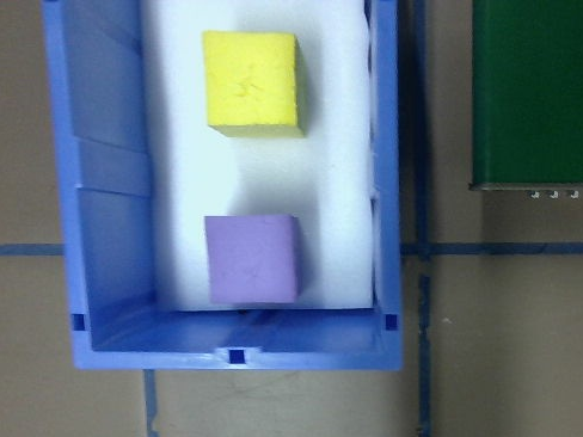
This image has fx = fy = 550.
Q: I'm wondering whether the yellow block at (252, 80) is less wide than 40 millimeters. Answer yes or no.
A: no
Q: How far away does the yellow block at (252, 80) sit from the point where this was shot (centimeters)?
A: 36.4 centimeters
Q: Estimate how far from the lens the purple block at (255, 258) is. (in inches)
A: 14.9 inches
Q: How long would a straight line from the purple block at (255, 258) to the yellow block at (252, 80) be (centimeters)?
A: 11.7 centimeters
